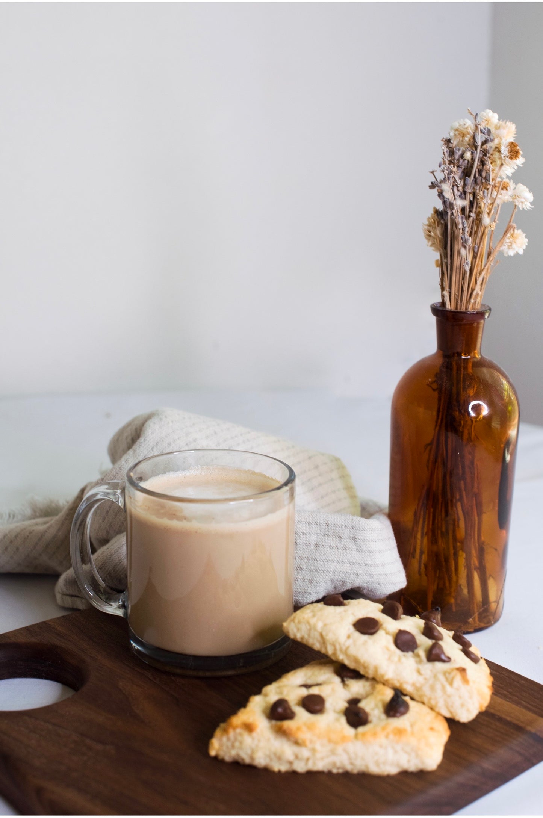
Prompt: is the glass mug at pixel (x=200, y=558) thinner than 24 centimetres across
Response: Yes

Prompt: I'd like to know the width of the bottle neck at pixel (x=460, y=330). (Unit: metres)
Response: Approximately 0.033 metres

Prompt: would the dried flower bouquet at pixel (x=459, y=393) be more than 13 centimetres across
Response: No

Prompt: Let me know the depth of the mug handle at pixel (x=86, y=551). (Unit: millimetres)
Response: Approximately 679 millimetres

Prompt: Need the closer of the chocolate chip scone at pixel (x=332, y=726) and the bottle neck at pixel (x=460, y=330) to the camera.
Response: The chocolate chip scone

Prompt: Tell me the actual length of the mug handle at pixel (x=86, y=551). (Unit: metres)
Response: Approximately 0.069 metres

